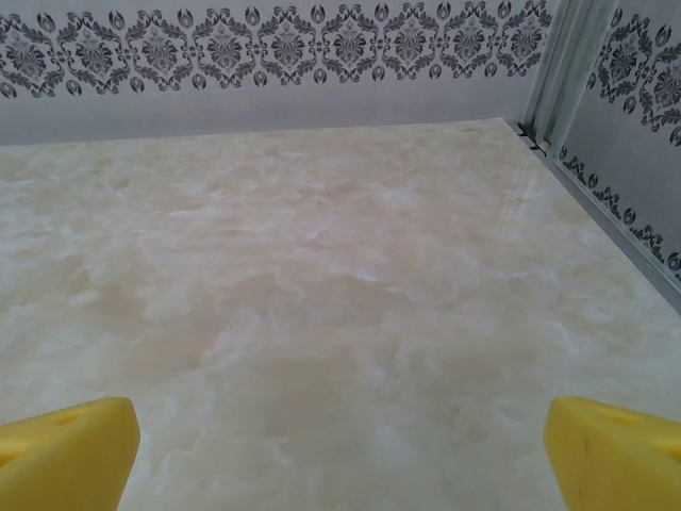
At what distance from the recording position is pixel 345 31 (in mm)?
401

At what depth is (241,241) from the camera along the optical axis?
0.288 meters

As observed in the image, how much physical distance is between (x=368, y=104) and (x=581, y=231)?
250mm

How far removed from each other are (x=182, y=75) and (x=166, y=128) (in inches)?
2.37

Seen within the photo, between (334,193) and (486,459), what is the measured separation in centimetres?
21.7

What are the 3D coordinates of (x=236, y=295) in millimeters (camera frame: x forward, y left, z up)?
(252, 63, -21)

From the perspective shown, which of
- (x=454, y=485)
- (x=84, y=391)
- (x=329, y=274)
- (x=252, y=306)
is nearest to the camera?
(x=454, y=485)

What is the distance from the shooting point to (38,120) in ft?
1.366

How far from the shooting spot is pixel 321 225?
303 mm

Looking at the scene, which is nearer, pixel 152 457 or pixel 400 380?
pixel 152 457

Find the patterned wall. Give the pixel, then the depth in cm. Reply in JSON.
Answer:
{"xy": [267, 48], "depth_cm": 40.0}

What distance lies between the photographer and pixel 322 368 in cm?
21.7

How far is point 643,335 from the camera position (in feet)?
0.779

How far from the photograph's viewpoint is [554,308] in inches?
9.87

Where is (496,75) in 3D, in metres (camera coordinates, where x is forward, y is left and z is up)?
(0.447, -0.167, 0.199)

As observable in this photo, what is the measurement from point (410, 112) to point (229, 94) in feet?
0.633

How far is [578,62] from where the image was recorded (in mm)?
419

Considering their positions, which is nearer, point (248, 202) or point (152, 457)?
point (152, 457)
